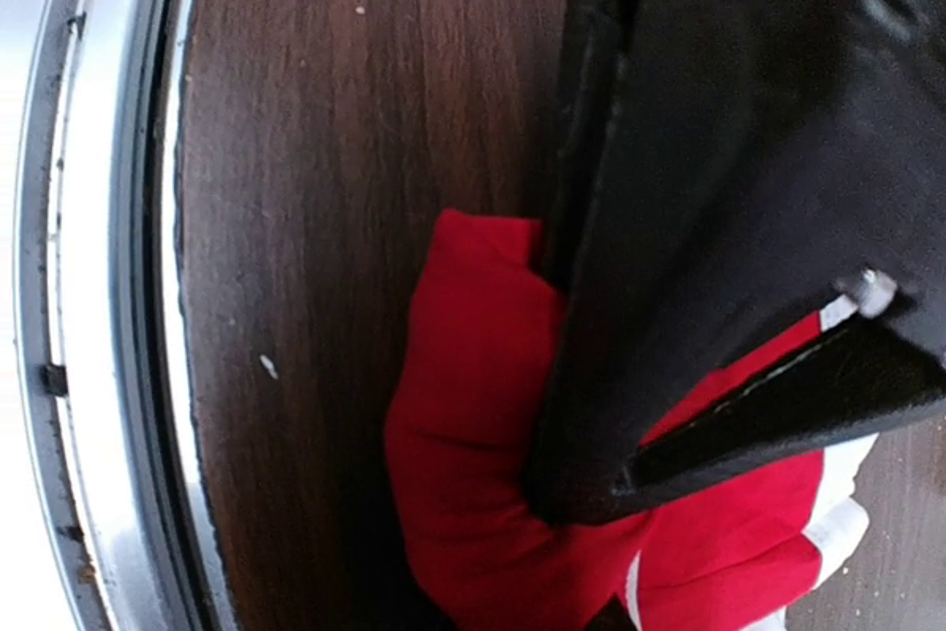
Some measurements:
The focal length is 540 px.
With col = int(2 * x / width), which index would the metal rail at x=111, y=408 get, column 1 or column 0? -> column 0
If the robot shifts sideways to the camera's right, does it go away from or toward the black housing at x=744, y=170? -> toward
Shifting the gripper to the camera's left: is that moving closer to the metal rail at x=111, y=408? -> yes
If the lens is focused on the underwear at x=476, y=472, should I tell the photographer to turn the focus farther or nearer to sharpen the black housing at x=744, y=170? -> nearer
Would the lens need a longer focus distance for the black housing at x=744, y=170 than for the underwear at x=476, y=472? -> no
